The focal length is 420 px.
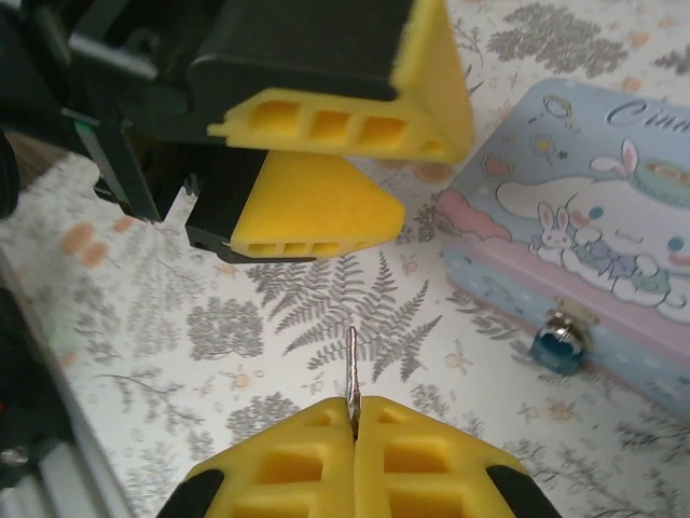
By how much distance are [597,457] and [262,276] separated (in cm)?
24.6

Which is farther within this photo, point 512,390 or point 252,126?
point 512,390

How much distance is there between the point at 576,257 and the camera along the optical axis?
195 millimetres

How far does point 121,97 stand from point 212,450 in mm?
253

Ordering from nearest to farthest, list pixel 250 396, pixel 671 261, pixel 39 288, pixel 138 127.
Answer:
pixel 138 127 → pixel 671 261 → pixel 250 396 → pixel 39 288

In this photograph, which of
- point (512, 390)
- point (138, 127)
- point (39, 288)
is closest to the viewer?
point (138, 127)

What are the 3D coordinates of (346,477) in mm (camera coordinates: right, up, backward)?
(0, -32, -62)

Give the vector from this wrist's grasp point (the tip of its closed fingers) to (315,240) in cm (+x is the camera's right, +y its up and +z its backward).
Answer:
(-1.3, 4.2, -5.8)

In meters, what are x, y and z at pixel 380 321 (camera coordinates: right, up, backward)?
(0.022, -0.042, -0.287)

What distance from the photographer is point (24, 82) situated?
0.083 meters

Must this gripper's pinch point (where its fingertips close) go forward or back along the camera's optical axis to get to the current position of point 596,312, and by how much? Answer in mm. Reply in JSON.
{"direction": "forward", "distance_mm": 89}

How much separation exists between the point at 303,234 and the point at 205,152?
0.045m

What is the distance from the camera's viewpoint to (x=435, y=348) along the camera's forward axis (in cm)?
26.7

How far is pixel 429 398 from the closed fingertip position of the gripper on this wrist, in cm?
17.3

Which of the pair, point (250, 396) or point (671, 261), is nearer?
point (671, 261)

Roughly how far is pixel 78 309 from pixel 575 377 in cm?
39.3

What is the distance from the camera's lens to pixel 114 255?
1.293 feet

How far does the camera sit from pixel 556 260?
0.197 metres

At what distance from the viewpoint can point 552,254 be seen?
199 millimetres

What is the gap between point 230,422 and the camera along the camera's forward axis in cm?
27.9

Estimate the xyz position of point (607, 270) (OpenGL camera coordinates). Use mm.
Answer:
(117, -5, -188)

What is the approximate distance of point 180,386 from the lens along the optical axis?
0.993 feet

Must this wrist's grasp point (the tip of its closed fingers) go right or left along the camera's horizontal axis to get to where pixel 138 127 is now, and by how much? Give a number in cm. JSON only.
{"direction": "left", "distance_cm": 4.4}

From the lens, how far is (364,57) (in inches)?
3.02

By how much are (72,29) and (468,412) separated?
243 millimetres

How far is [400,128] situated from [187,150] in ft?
0.243

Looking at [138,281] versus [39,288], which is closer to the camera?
[138,281]
